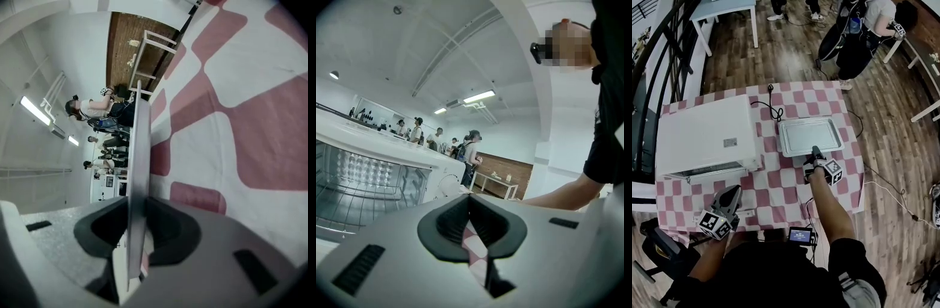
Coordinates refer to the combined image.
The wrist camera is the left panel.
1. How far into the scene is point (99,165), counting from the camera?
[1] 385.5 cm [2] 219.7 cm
[2] 219.7 cm
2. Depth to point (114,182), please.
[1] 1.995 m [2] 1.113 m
[1] 1.995 m
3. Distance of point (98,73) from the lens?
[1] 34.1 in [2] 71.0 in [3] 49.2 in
[2] 71.0 in
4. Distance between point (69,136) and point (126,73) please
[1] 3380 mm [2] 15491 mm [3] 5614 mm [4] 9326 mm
[1] 3380 mm
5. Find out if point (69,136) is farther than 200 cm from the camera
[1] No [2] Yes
[2] Yes
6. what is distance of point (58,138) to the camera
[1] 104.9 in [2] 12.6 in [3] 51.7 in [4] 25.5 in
[1] 104.9 in
